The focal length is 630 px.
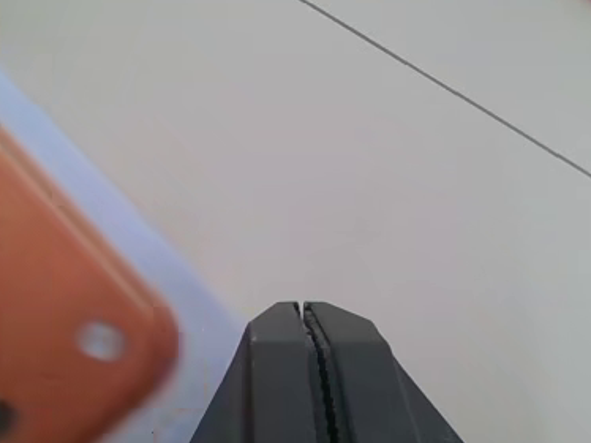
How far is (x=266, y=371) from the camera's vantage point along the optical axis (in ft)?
0.23

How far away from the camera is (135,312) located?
0.417 feet

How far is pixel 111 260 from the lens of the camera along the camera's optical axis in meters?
0.13

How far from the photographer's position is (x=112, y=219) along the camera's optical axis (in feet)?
0.48

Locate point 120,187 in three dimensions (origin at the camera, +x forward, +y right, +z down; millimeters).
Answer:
(153, -43, -8)

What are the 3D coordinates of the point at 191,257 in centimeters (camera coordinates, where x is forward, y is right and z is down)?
(14.7, -2.5, 0.9)

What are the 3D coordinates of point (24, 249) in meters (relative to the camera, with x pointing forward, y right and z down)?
(0.121, -0.054, 0.005)

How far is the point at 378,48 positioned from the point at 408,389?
0.19 m

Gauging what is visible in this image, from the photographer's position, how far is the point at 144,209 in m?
0.15

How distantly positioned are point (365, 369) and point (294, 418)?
0.040ft

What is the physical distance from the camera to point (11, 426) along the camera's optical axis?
10.5cm

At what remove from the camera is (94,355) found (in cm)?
11.8

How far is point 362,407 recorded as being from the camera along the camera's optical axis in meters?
0.07

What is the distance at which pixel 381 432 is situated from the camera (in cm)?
6.4
